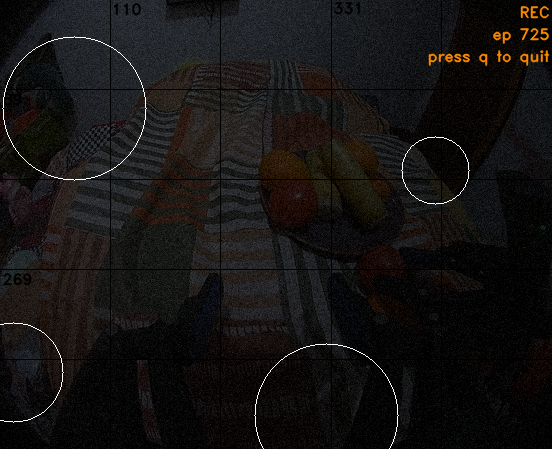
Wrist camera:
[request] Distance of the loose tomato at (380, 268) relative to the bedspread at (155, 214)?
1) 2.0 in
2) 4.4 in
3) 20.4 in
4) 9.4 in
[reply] 4
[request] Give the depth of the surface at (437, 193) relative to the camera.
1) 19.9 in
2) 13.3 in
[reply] 2
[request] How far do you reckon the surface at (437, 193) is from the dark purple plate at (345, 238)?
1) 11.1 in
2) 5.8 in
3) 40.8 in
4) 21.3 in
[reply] 1
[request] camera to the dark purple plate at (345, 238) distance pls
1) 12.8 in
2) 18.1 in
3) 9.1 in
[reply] 3
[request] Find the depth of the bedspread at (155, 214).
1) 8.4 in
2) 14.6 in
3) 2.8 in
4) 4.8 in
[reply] 1
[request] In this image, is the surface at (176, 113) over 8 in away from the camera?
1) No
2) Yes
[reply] 2
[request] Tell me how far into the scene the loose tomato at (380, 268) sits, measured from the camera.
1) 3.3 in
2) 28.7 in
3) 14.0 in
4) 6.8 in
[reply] 4
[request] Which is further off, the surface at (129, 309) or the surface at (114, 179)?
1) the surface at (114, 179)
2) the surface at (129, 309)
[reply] 1
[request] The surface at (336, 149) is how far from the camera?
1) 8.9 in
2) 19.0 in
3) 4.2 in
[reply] 1
